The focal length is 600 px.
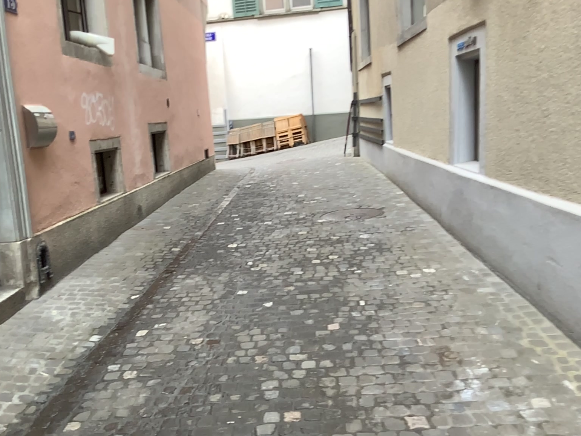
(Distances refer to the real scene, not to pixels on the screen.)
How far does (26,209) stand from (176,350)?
1764mm

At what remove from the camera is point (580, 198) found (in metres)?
3.13

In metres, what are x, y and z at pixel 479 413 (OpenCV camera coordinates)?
(0.84, 0.87, 2.71)

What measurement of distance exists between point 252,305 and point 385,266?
4.17 ft

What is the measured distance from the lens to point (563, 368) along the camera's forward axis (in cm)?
308

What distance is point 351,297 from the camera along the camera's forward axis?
4.30 meters

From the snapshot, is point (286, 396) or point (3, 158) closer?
point (286, 396)

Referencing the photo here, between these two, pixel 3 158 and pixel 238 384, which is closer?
pixel 238 384

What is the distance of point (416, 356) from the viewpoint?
3.30 m

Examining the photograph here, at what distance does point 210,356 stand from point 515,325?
1805mm

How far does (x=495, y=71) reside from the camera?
4.33 metres

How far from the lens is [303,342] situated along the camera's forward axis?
11.8 ft

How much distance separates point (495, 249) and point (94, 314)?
297 centimetres

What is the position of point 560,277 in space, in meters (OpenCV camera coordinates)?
(1.49, 0.33, 3.38)

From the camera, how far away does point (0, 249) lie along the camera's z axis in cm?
440

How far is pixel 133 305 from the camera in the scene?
4.53m

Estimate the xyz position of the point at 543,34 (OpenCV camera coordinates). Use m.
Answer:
(1.46, -1.06, 3.49)

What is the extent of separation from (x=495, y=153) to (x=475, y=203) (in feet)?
1.73

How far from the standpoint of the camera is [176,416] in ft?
9.46

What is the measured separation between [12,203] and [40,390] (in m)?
1.73
